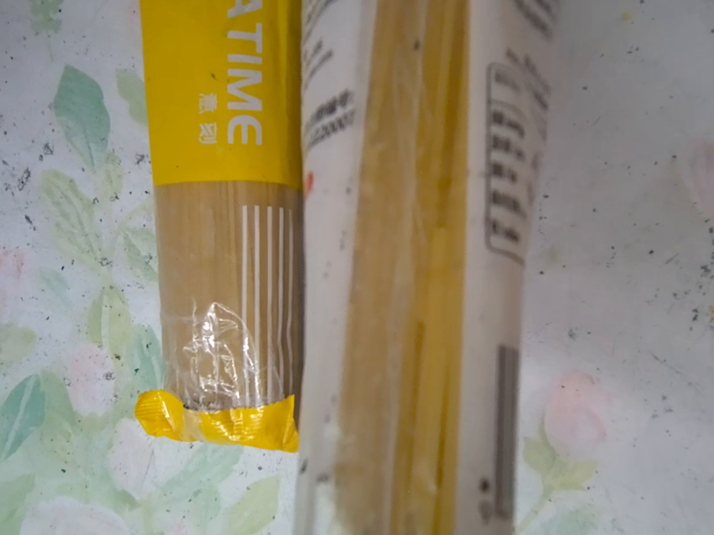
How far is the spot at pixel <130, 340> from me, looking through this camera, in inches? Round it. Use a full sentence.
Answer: From where the picture was taken, the spot at pixel <130, 340> is about 10 inches away.
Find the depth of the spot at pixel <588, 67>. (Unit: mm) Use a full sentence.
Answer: Along the camera's viewing axis, the spot at pixel <588, 67> is 213 millimeters out.
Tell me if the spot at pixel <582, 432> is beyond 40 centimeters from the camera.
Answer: no
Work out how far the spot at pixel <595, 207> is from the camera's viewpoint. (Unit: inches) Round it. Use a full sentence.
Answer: The range from the camera to the spot at pixel <595, 207> is 8 inches.
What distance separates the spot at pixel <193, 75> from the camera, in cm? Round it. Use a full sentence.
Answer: The spot at pixel <193, 75> is at a depth of 22 centimeters.
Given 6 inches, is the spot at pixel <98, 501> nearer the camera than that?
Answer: no
